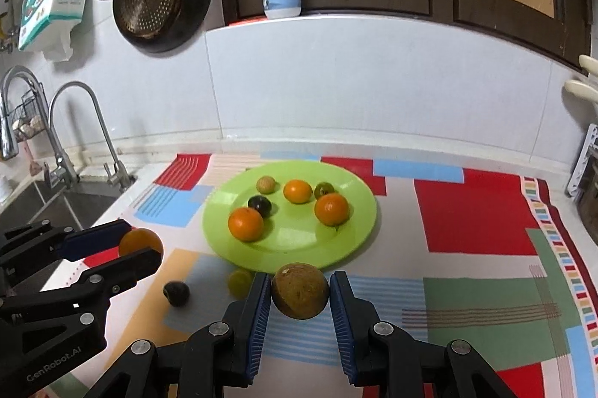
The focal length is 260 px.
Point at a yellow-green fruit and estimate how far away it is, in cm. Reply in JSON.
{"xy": [240, 281], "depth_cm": 23.5}
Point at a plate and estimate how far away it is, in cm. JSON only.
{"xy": [296, 241], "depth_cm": 29.5}
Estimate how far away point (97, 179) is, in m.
0.51
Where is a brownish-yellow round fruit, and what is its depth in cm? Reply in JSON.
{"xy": [300, 291], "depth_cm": 10.5}
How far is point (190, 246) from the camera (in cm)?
30.5
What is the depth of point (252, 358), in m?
0.07
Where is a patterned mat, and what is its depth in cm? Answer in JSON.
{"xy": [476, 214], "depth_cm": 31.0}
